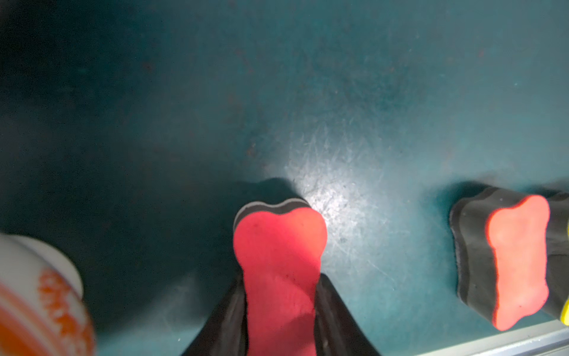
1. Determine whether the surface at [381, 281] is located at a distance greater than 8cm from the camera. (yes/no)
Yes
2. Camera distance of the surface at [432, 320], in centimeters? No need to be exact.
13cm
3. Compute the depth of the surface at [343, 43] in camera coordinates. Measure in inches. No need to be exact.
3in
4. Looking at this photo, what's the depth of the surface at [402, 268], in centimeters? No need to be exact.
11cm
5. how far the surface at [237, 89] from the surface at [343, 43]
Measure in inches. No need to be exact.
2in
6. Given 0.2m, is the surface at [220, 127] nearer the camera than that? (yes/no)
Yes
